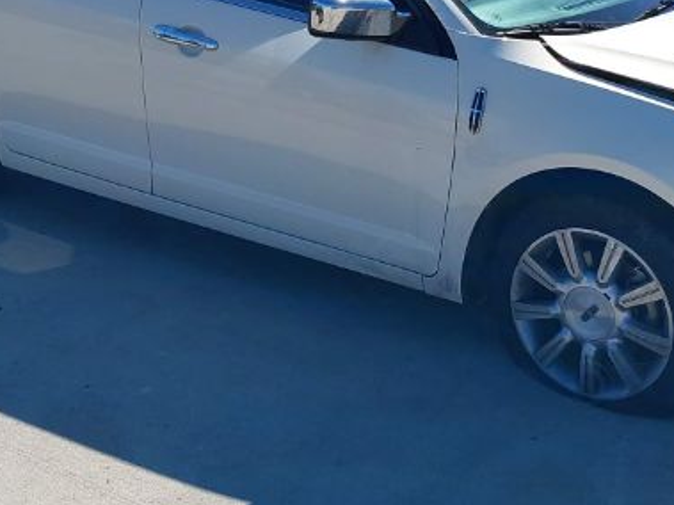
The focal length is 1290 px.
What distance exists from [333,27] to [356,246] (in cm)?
76

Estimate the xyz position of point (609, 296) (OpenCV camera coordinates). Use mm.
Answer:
(800, 129, 3767)

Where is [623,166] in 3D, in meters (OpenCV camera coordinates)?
(0.81, -0.24, 3.58)

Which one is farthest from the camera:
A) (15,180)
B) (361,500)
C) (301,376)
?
(15,180)

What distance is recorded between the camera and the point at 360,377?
4.15 metres

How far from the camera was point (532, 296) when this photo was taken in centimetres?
396

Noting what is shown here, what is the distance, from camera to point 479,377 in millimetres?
4135

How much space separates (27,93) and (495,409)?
2207mm

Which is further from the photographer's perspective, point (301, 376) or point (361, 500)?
point (301, 376)

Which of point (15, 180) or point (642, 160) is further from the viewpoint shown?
point (15, 180)

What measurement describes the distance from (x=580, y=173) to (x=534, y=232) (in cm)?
24

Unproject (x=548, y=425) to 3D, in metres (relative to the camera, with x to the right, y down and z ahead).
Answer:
(0.63, 0.52, 3.85)

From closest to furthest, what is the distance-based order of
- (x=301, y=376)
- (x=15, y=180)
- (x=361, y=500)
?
(x=361, y=500) < (x=301, y=376) < (x=15, y=180)

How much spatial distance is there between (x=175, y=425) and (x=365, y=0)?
1384mm

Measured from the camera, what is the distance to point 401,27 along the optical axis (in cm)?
394

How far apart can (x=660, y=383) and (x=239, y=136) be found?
1.61m

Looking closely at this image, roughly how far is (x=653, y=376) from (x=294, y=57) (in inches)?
59.6

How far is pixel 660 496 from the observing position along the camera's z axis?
3492 millimetres

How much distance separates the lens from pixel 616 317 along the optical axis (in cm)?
378

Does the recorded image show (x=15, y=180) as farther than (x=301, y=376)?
Yes

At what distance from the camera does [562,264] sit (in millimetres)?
3851

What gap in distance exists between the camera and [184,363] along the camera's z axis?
424 cm

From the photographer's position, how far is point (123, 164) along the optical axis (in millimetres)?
4727
